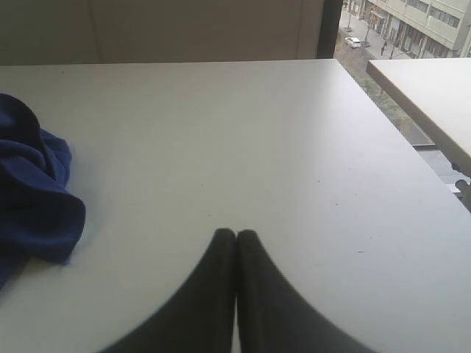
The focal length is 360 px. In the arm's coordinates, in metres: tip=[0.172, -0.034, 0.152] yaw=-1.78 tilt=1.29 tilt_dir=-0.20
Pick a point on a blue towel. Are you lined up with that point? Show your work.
Blue towel: pixel (33, 194)
Where the gripper would land if lowered vertically: below the picture
Gap right in the picture ≈ -0.176 m
Gap up in the picture ≈ 0.162 m
Picture right, in the arm's axes = (cos(yaw), sin(yaw)) = (cos(-1.78), sin(-1.78)) = (-0.208, -0.978)
Picture up, in the arm's axes = (-sin(yaw), cos(yaw)) = (0.978, -0.208)
Move = gap right · picture right + gap up · picture up = -0.176 · (-0.208, -0.978) + 0.162 · (0.978, -0.208) = (0.195, 0.138) m
Target = tip + move = (0.172, -0.034) + (0.195, 0.138) = (0.367, 0.104) m
Distance to move = √(0.195² + 0.138²) = 0.239 m
Lined up (within 0.02 m)? 0.239 ≥ 0.02, so no
